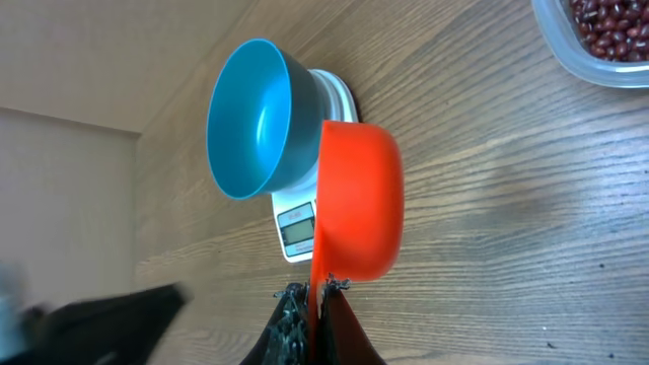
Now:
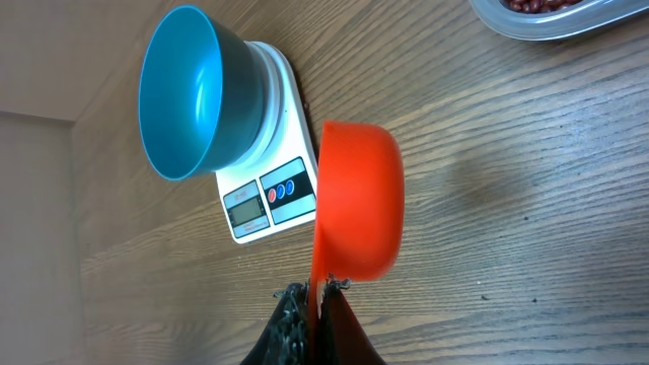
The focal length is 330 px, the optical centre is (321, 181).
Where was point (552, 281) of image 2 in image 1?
[634, 338]
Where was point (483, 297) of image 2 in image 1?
[549, 344]
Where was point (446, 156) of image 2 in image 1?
[511, 194]
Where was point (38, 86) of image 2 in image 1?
[114, 102]
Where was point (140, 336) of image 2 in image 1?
[186, 340]
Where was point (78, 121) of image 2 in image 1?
[144, 133]
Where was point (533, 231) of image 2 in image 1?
[610, 280]
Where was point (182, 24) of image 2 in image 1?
[252, 54]
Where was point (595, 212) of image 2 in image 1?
out of view
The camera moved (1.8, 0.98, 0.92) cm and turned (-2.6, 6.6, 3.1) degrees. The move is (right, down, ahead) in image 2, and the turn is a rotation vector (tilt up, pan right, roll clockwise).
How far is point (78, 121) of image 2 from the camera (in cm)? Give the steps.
Match in image 1: (144, 133)
Lens distortion: small
With the camera's turn undone = (144, 133) rotated by (2.6, -6.6, -3.1) degrees = (87, 125)
Parallax in x = 87 − 78 = 9 px, too small to triangulate
Estimated depth ≈ 85.8 cm
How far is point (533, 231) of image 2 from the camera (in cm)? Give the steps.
Match in image 1: (610, 280)
Lens distortion: small
With the camera's turn undone = (610, 280) rotated by (2.6, -6.6, -3.1) degrees = (550, 243)
Parallax in x = 550 − 533 = 17 px
Pixels from centre = 550 − 321 = 229 px
Depth = (focal length × move right − pixels from centre × move ahead) ÷ parallax = (330 × 1.8 − 229 × 0.92) ÷ 17 = (594 − 210.68) ÷ 17 = 383.32 ÷ 17 = 22.5 cm
